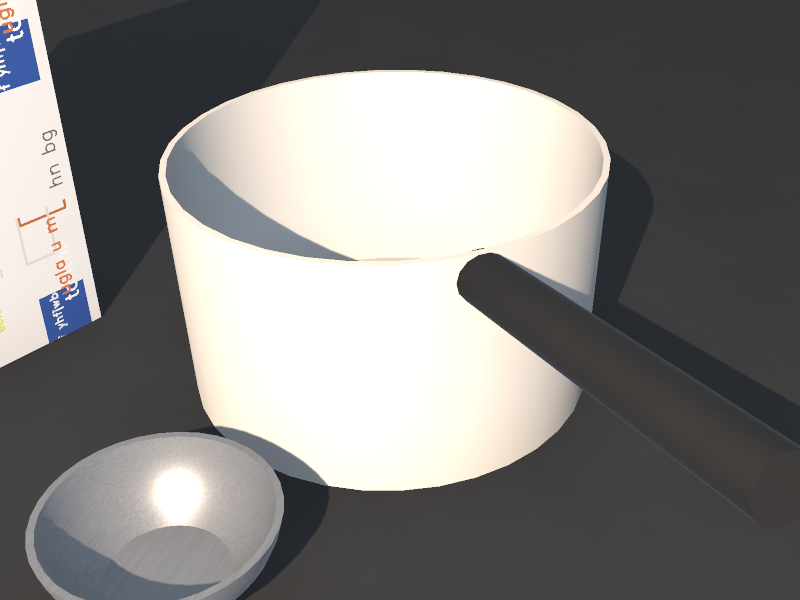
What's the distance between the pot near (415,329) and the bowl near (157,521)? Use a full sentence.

The real-world distance between the pot near (415,329) and the bowl near (157,521) is approximately 13.5 cm.

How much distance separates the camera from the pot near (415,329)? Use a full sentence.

The pot near (415,329) lies at roughly 41.7 cm from the camera.

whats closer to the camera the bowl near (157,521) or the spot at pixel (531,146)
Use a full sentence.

Comparing the bowl near (157,521) with the spot at pixel (531,146), the nearer to the camera is the bowl near (157,521).

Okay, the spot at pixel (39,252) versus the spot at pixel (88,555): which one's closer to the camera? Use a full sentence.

When the spot at pixel (39,252) and the spot at pixel (88,555) are compared by distance to the camera, the closer is the spot at pixel (88,555).

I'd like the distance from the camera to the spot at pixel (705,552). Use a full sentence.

The spot at pixel (705,552) has a depth from the camera of 43.1 cm.

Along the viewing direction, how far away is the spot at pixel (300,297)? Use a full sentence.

The range from the camera to the spot at pixel (300,297) is 41.4 cm.

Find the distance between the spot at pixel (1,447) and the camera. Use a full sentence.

The camera depth at the spot at pixel (1,447) is 49.4 cm.

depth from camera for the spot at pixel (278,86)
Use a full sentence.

Measured from the camera, the spot at pixel (278,86) is 55.1 cm away.

